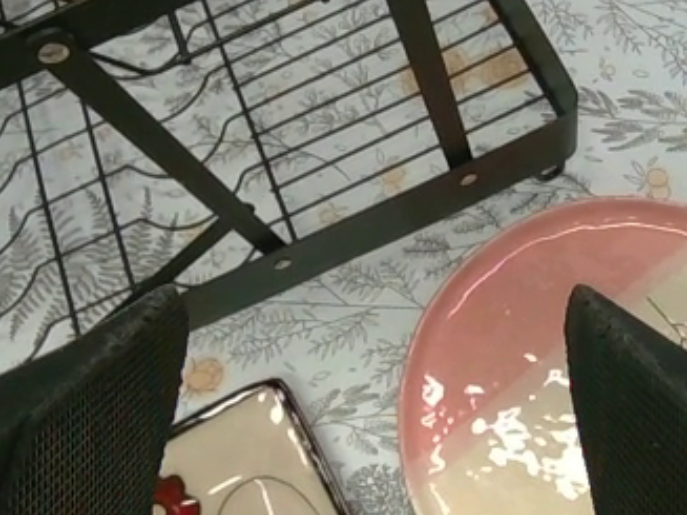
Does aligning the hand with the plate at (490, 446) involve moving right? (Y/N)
Y

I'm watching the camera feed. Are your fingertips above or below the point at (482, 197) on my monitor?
below

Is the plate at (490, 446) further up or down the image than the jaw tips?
down

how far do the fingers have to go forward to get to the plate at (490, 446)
76 millimeters

